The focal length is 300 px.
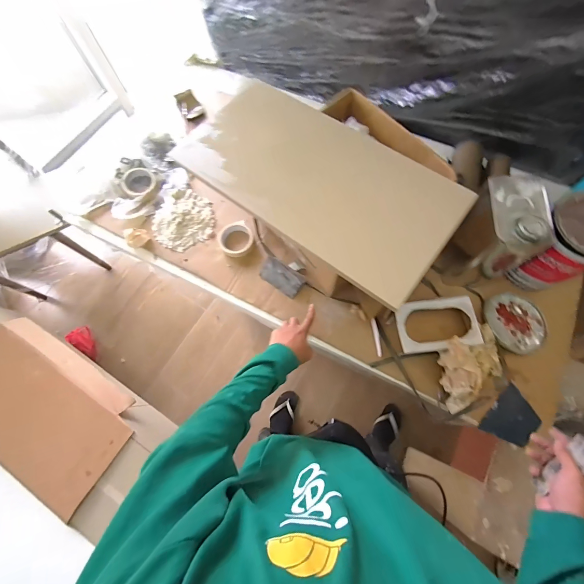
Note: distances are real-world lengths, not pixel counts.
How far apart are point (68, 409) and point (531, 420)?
50.27 inches

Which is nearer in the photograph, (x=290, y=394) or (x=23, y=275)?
(x=290, y=394)

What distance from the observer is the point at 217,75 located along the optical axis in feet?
3.434

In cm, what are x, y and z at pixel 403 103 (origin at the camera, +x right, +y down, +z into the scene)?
(33.1, -55.8, 88.1)

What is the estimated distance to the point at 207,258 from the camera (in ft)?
2.721

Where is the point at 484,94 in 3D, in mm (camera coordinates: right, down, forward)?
(486, -498, 751)

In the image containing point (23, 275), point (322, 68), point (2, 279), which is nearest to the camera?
point (322, 68)

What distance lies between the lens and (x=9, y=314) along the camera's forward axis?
1.204 metres

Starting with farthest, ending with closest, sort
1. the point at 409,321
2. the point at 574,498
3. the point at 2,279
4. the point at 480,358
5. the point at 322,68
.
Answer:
the point at 2,279
the point at 322,68
the point at 409,321
the point at 480,358
the point at 574,498

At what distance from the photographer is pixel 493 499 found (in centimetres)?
78.7

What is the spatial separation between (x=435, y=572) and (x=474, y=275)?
690mm

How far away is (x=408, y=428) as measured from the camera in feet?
4.455

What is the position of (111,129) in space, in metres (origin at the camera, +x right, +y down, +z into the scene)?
(-1.188, -1.065, 1.956)

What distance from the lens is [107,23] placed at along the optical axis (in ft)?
5.992

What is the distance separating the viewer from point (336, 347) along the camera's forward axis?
0.760 m

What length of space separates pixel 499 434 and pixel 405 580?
1.904 ft

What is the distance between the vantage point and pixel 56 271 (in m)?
1.634

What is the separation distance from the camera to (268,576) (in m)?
0.200

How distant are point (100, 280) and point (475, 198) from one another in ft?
5.805

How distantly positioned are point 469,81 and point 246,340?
1.338 meters

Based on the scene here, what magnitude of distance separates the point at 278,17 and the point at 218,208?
550mm

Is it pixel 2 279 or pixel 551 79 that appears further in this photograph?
pixel 2 279

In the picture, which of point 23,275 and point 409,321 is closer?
point 409,321
